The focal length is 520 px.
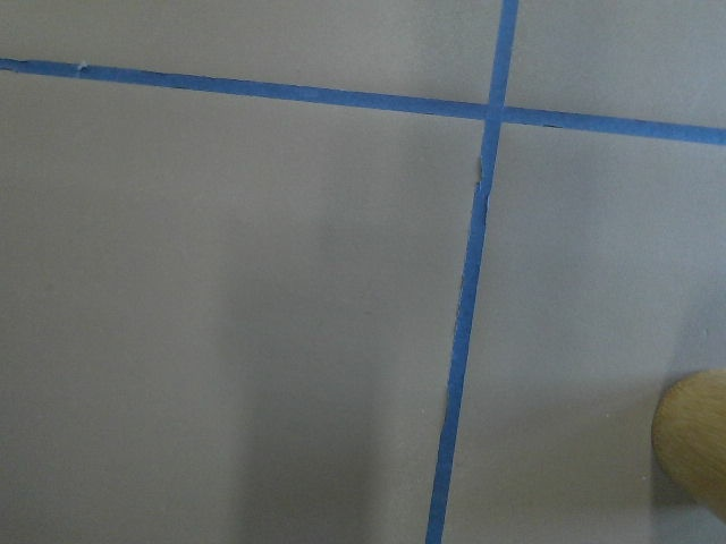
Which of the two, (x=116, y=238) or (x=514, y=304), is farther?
(x=116, y=238)

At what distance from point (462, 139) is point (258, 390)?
8.35 inches

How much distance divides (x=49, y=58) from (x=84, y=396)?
239mm

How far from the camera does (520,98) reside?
0.33 metres

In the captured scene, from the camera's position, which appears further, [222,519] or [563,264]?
[222,519]

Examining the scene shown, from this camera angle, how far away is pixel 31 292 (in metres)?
0.37

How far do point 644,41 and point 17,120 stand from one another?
1.393ft

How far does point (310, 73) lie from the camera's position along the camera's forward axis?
1.142 feet

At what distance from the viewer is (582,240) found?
32.8cm

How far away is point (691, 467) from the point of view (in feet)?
0.91

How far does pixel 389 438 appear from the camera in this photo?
340mm

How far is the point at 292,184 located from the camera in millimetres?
349

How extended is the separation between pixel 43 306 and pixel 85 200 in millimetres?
81

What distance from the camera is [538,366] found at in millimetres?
331

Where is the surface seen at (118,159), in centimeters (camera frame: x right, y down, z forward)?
(-17.0, -7.7, 36.2)

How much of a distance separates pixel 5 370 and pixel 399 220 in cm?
29.7

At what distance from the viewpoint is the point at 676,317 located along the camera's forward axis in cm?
32.2

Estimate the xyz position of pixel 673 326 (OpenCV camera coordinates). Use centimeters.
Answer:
(19.0, 3.5, 32.2)

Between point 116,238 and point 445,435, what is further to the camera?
point 116,238

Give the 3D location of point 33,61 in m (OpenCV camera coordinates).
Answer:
(-0.234, -0.148, 0.370)

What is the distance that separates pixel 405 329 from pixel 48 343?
25.0 cm
